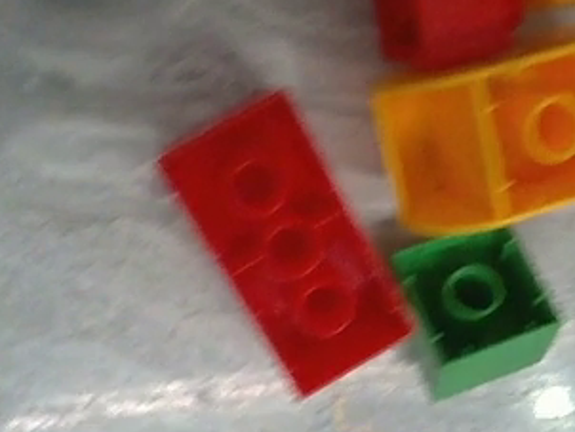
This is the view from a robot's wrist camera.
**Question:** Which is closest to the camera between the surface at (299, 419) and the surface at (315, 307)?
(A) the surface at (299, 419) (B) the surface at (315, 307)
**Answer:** (B)

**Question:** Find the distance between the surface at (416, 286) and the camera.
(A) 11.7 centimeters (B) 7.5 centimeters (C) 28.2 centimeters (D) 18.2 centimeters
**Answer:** (D)

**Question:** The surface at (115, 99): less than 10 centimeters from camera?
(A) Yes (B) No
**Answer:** (B)

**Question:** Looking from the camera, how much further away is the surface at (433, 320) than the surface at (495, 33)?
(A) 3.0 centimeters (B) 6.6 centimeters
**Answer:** (A)

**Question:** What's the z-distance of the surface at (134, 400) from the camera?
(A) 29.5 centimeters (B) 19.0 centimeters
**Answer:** (B)

